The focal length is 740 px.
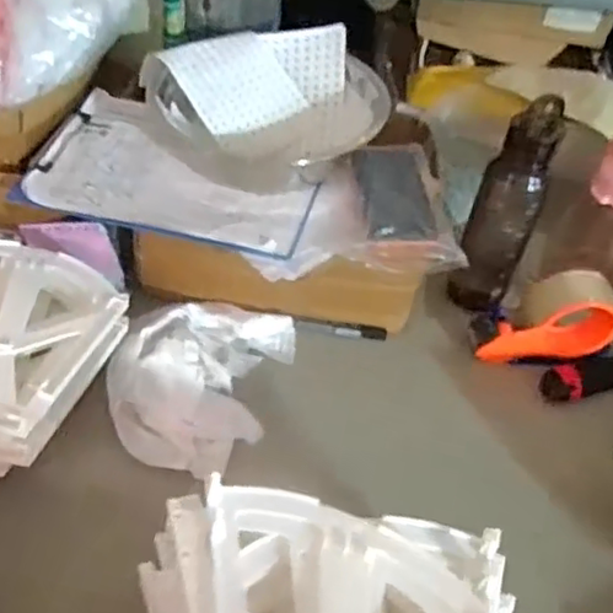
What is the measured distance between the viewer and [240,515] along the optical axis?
20.44 inches

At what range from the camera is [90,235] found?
83.8cm

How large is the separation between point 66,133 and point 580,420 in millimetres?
631

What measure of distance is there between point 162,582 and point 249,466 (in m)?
0.190

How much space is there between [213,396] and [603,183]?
471 mm

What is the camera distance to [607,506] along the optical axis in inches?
27.95

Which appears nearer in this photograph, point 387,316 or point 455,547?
point 455,547

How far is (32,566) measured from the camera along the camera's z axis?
632mm

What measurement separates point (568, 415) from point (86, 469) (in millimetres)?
485

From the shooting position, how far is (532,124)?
75.4 centimetres

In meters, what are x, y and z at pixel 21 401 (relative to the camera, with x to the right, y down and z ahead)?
(-0.256, 0.085, 0.631)

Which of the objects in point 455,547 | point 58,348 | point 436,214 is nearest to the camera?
point 455,547

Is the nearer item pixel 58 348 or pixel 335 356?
pixel 58 348

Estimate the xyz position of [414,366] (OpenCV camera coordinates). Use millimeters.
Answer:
(113, 67, 822)

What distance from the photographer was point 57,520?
2.149 feet

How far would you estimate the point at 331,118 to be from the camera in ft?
2.796

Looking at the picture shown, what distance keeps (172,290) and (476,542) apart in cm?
44.2

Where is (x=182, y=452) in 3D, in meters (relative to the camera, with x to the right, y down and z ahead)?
(-0.121, 0.142, 0.698)

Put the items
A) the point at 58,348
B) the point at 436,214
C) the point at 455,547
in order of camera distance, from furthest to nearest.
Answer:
1. the point at 436,214
2. the point at 58,348
3. the point at 455,547

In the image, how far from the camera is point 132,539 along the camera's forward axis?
2.171ft

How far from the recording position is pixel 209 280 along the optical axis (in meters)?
0.831

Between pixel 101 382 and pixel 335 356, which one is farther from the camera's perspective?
pixel 335 356

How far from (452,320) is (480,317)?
0.031 metres
